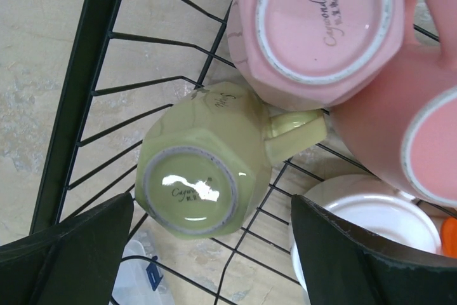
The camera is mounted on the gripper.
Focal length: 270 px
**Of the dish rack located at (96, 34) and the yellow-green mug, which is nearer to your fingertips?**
The yellow-green mug.

